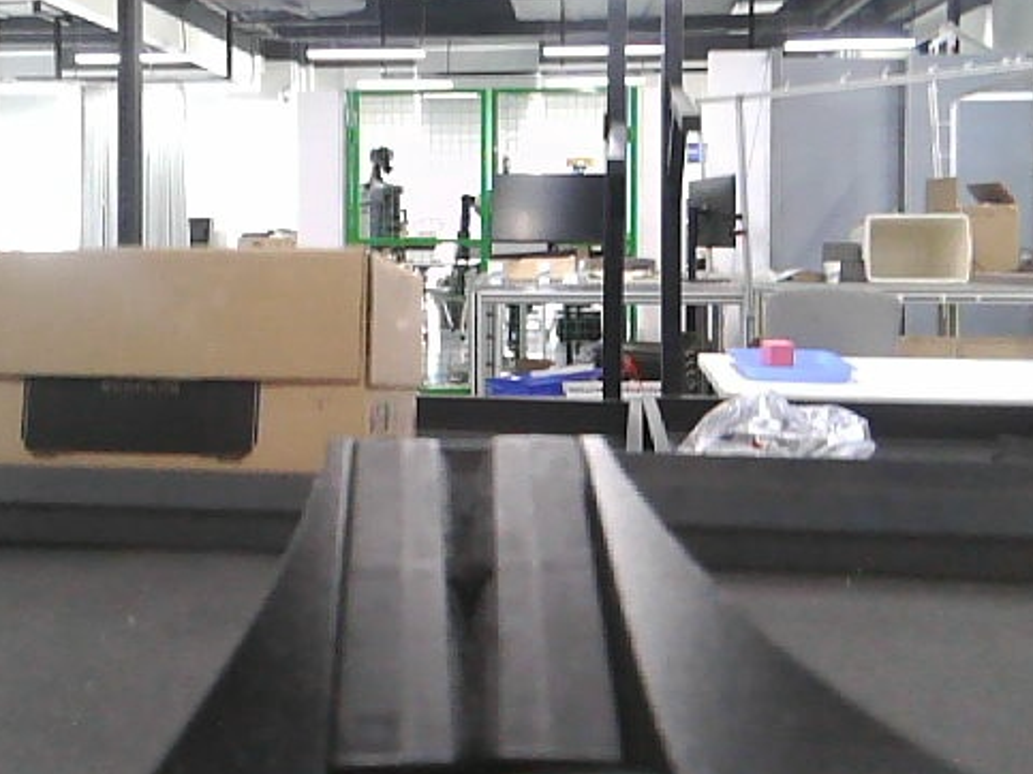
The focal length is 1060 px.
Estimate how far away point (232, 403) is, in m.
1.022
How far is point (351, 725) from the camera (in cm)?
7.3
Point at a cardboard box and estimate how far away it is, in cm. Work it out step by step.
Position in the image: (125, 358)
Edges: (171, 251), (171, 465)
Size in pixels = 465 − 251 = 214 px
True size ≈ 20.6 cm
Depth = focal length × true size ÷ size in pixels = 1060 × 20.6 ÷ 214 = 102.0 cm
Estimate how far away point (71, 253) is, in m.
1.036
